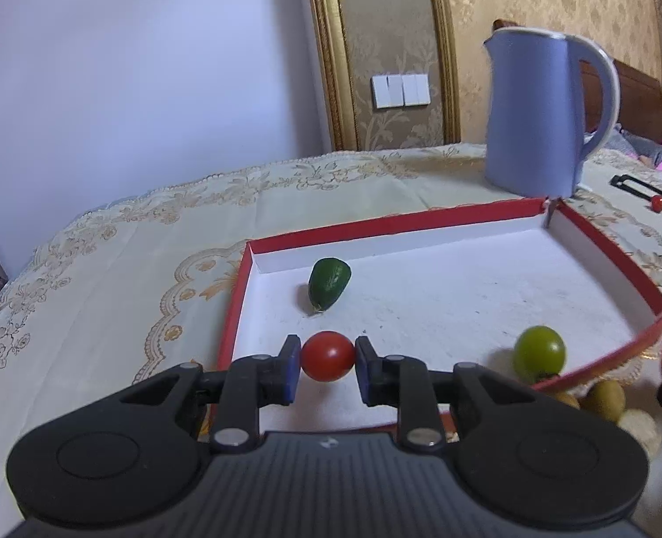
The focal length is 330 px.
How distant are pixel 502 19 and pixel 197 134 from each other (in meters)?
1.097

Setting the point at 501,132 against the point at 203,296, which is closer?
the point at 203,296

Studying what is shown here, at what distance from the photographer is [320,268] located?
249 millimetres

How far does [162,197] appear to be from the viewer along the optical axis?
22.05 inches

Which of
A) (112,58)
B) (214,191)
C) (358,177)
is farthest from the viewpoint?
(112,58)

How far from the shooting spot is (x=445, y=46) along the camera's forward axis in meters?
0.755

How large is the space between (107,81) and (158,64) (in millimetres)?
156

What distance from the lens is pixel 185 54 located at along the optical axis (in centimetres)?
67.8

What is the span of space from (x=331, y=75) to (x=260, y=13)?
11.15 inches

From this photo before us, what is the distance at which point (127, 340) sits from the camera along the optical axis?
0.812ft

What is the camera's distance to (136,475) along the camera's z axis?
4.5 cm

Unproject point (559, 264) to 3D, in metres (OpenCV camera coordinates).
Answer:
(0.215, -0.003, 0.255)

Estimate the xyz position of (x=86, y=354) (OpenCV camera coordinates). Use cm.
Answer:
(-22.5, 8.0, 23.5)

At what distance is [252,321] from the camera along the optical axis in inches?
9.79

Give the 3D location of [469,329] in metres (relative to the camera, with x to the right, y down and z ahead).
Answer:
(0.098, 0.043, 0.215)

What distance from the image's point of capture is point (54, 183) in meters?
0.707

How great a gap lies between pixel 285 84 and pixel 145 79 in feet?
1.306

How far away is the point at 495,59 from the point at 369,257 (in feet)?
1.128

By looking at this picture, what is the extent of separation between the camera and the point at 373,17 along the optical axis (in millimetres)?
683

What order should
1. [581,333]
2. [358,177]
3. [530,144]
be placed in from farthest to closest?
[358,177]
[530,144]
[581,333]

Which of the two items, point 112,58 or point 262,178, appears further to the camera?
point 112,58

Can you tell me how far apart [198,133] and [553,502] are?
0.958 meters
